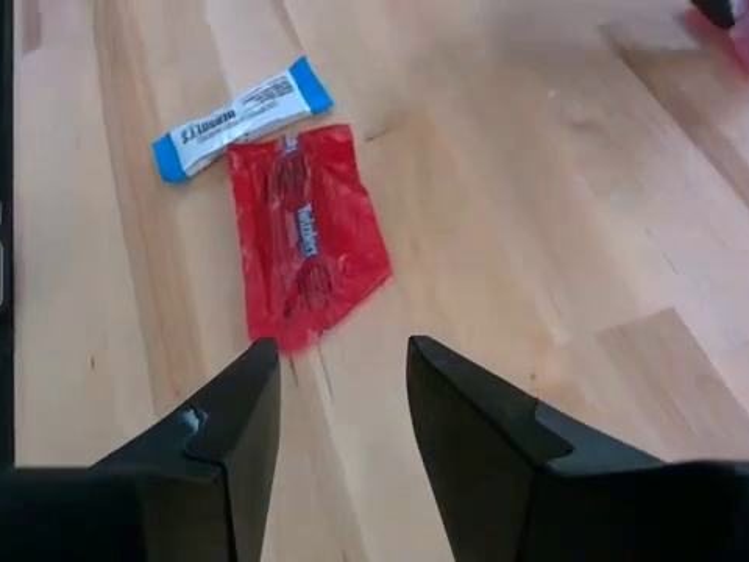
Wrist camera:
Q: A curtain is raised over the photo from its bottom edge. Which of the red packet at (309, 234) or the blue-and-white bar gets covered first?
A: The red packet.
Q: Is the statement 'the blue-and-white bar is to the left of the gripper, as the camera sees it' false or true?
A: True.
